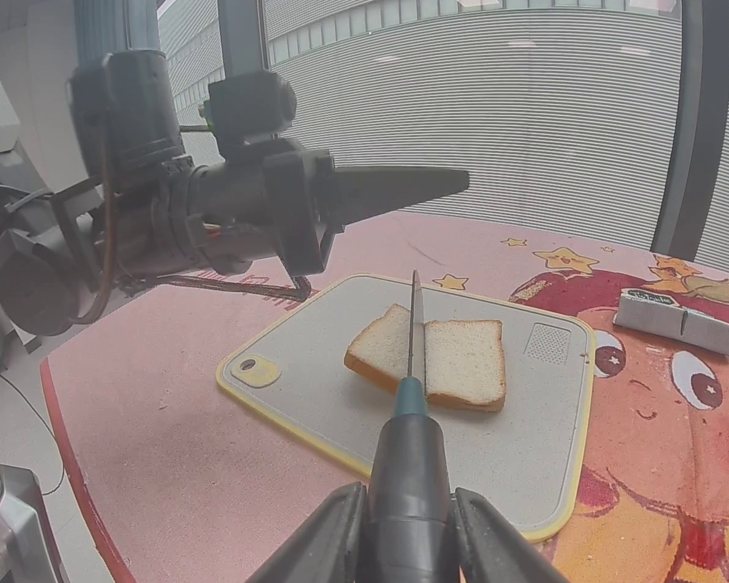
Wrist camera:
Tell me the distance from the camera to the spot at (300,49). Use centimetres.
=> 106.2 centimeters
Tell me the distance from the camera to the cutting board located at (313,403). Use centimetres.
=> 19.8 centimeters
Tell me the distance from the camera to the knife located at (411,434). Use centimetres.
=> 8.1 centimeters
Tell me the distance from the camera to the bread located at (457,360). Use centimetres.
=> 19.8 centimeters
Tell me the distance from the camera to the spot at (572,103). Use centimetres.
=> 64.7 centimeters
